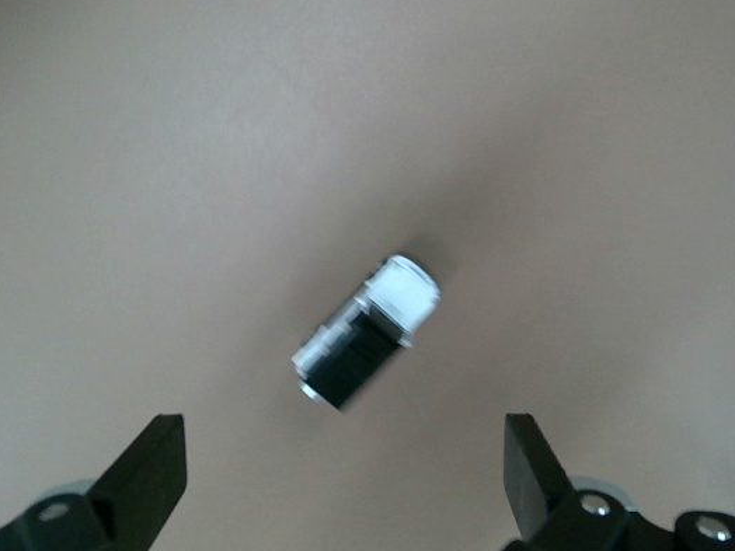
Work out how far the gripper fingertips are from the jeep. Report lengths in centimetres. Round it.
I'd put it at 25 centimetres.

